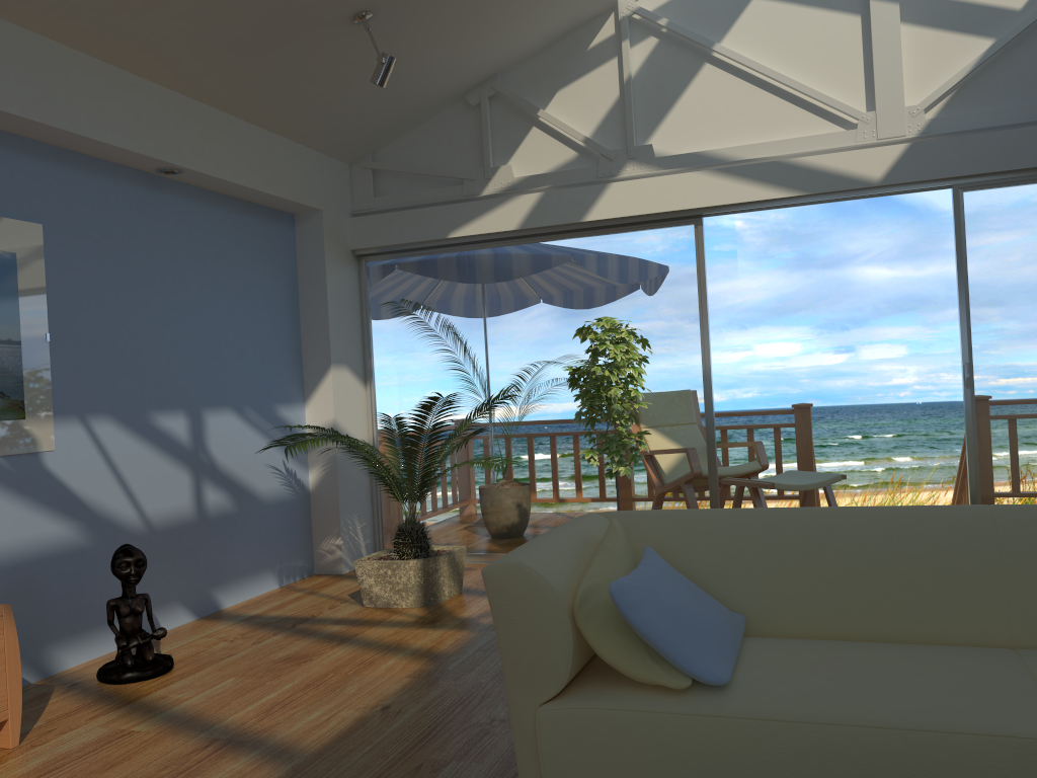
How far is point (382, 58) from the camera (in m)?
4.242
